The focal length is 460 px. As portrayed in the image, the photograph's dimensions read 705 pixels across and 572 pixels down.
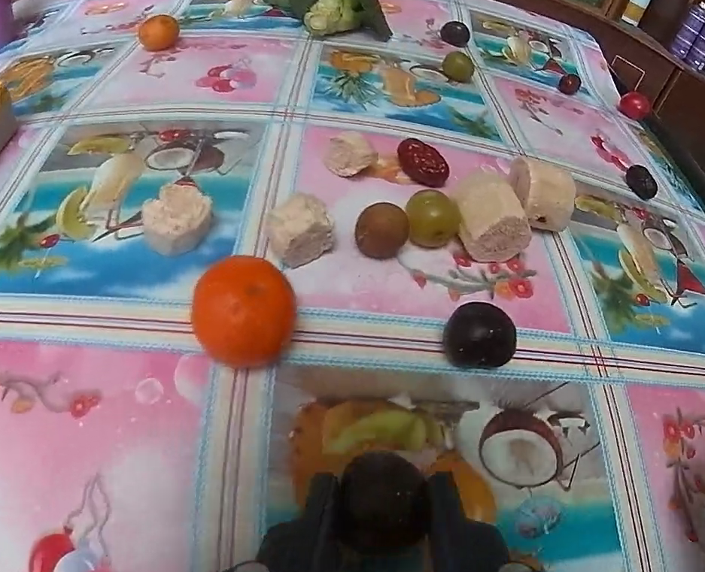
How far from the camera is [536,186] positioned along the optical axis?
0.661 ft

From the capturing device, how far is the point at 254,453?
5.14 inches

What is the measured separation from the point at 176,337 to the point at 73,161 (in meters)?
0.14

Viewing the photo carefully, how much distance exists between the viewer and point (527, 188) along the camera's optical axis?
20.5 centimetres

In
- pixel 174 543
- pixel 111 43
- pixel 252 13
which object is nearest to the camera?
pixel 174 543

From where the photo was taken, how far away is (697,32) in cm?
92.1

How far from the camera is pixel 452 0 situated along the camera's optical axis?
44.3 cm

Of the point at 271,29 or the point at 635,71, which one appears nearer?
the point at 271,29

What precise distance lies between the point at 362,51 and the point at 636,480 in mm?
349

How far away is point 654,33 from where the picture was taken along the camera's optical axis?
110.8 cm

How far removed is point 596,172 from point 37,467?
347 millimetres

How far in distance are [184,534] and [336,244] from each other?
12.6cm

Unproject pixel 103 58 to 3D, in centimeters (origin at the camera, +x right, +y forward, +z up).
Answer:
(-19.7, 29.9, 19.1)

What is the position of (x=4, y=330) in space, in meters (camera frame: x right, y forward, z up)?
(-0.136, 0.143, -0.010)

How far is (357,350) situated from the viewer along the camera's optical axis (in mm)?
161

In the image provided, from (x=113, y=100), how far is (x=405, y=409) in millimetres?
259

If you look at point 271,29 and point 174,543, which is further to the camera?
point 271,29

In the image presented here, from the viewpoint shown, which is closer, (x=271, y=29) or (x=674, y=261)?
(x=674, y=261)

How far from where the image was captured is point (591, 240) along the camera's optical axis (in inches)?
9.07

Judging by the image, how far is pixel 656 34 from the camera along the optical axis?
1104mm

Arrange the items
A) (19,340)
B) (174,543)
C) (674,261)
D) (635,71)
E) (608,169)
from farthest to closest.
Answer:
1. (635,71)
2. (608,169)
3. (674,261)
4. (19,340)
5. (174,543)

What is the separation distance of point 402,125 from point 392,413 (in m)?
0.18

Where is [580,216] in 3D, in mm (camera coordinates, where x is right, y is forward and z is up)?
(130, 243, 45)
